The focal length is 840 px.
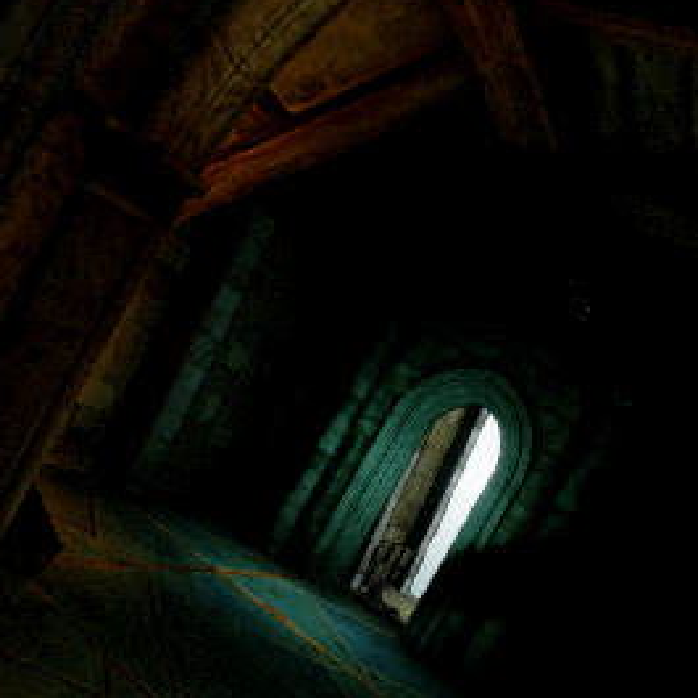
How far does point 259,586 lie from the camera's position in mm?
11519

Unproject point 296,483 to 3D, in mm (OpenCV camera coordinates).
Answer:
(-943, 2270, 13878)

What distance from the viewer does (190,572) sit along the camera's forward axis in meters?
10.3

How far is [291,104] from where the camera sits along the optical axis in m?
4.67

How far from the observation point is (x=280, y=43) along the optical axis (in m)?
2.32

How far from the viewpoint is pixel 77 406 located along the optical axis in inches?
447

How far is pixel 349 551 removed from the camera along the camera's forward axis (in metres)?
13.6

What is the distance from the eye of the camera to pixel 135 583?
8.77 m

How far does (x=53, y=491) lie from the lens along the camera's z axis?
10.4 m

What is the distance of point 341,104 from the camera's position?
4654 mm

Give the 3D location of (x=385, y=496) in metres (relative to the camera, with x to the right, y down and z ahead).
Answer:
(0.52, 2.44, 13.73)
